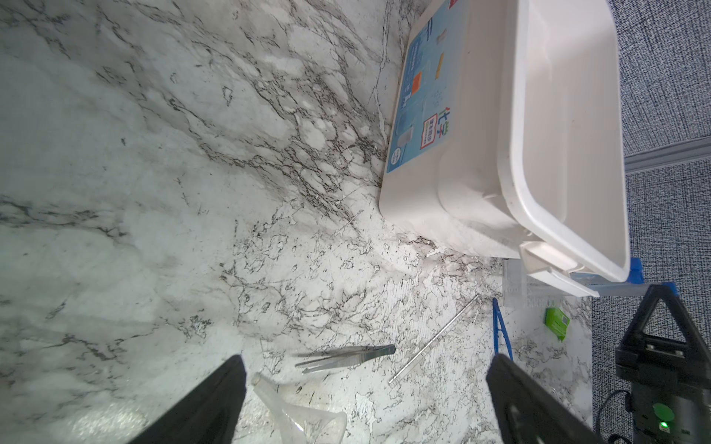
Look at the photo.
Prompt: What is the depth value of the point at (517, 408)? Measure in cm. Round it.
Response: Depth: 7 cm.

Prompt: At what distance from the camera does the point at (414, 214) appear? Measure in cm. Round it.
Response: Looks like 25 cm.

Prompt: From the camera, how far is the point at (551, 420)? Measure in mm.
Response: Its depth is about 60 mm.

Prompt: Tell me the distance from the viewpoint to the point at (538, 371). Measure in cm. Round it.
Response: 47 cm, roughly.

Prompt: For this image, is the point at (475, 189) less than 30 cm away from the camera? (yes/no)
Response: yes

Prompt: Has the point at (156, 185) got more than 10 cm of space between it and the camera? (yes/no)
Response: yes

